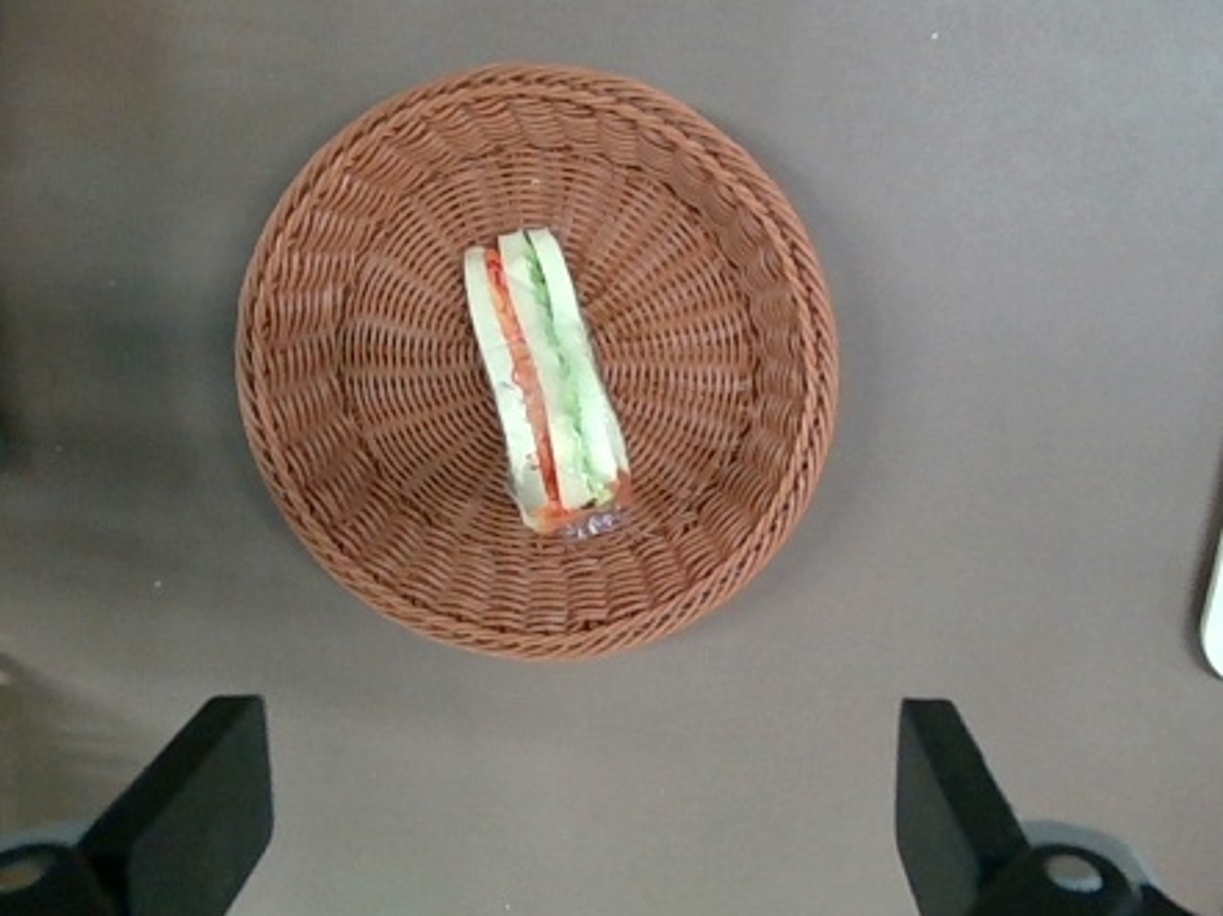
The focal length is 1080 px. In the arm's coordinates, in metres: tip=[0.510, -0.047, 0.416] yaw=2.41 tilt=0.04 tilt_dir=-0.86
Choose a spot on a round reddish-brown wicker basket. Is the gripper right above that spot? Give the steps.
Round reddish-brown wicker basket: pixel (366, 399)
Spot straight below the gripper: (677, 349)
Error right in the image ~ -0.166 m
Error up in the image ~ -0.026 m
Image right, in the arm's axes = (cos(yaw), sin(yaw)) = (cos(2.41), sin(2.41)) = (-0.744, 0.668)
Image up, in the arm's axes = (-sin(yaw), cos(yaw)) = (-0.668, -0.744)
Move = error right * image right + error up * image up = -0.166 * (-0.744, 0.668) + (-0.026) * (-0.668, -0.744) = (0.141, -0.092) m
Goal = tip + move = (0.510, -0.047) + (0.141, -0.092) = (0.651, -0.139) m
Length of the move = sqrt(0.141**2 + (-0.092)**2) = 0.168 m
Lined up (within 0.02 m)? 0.168 >= 0.02, so no
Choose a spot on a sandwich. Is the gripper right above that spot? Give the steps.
Sandwich: pixel (557, 413)
Spot straight below the gripper: (677, 349)
Error right in the image ~ -0.050 m
Error up in the image ~ -0.016 m
Image right, in the arm's axes = (cos(yaw), sin(yaw)) = (cos(2.41), sin(2.41)) = (-0.744, 0.668)
Image up, in the arm's axes = (-sin(yaw), cos(yaw)) = (-0.668, -0.744)
Move = error right * image right + error up * image up = -0.050 * (-0.744, 0.668) + (-0.016) * (-0.668, -0.744) = (0.048, -0.021) m
Goal = tip + move = (0.510, -0.047) + (0.048, -0.021) = (0.558, -0.068) m
Length of the move = sqrt(0.048**2 + (-0.021)**2) = 0.052 m
Lined up (within 0.02 m)? 0.052 >= 0.02, so no
